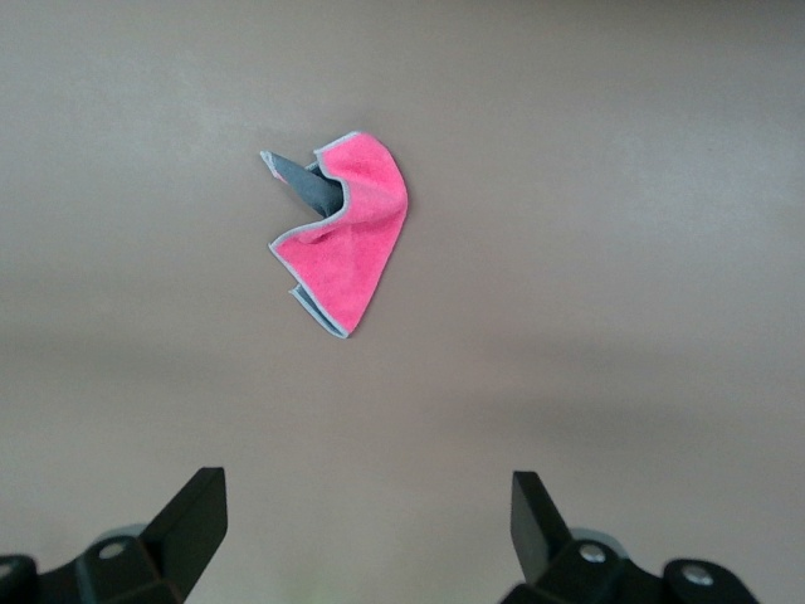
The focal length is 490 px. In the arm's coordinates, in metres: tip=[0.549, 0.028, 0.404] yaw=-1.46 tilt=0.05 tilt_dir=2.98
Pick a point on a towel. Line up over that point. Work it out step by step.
Towel: pixel (336, 254)
Spot straight below the gripper: (397, 298)
Gap right in the picture ≈ -0.068 m
Gap up in the picture ≈ 0.052 m
Picture right, in the arm's axes = (cos(yaw), sin(yaw)) = (cos(-1.46), sin(-1.46)) = (0.111, -0.994)
Picture up, in the arm's axes = (-sin(yaw), cos(yaw)) = (0.994, 0.111)
Move = gap right · picture right + gap up · picture up = -0.068 · (0.111, -0.994) + 0.052 · (0.994, 0.111) = (0.044, 0.073) m
Target = tip + move = (0.549, 0.028) + (0.044, 0.073) = (0.593, 0.101) m
Length of the move = √(0.044² + 0.073²) = 0.085 m
Already lined up (within 0.02 m)? 0.085 ≥ 0.02, so no
